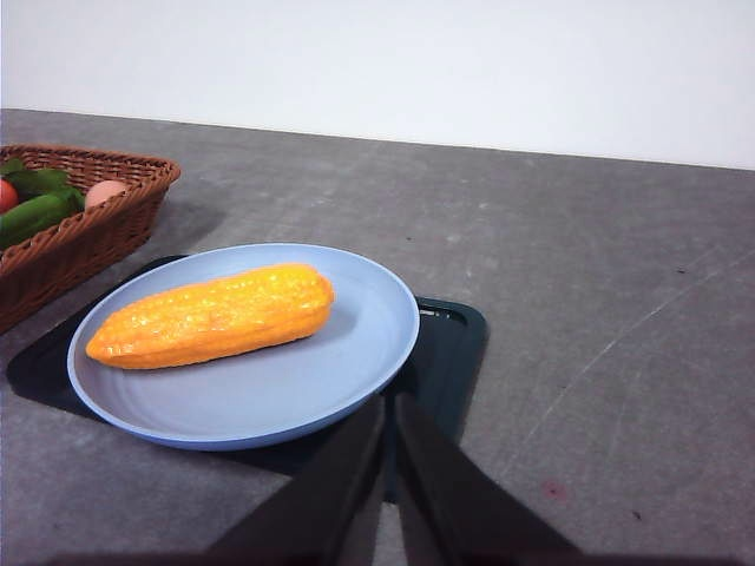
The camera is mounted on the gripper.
**Set the gripper width for the orange-yellow corn at pixel (214, 314): how wide is it? Reply in plain English.**
To grasp the orange-yellow corn at pixel (214, 314), the gripper must open about 45 millimeters.

**Looking at this photo, what's the depth of the flat black tray at pixel (454, 342)? Reply in plain English.**
The picture puts the flat black tray at pixel (454, 342) at a depth of 343 millimeters.

**The orange-yellow corn at pixel (214, 314), length end to end? Reply in plain English.**
The maximum extent of the orange-yellow corn at pixel (214, 314) is roughly 138 millimeters.

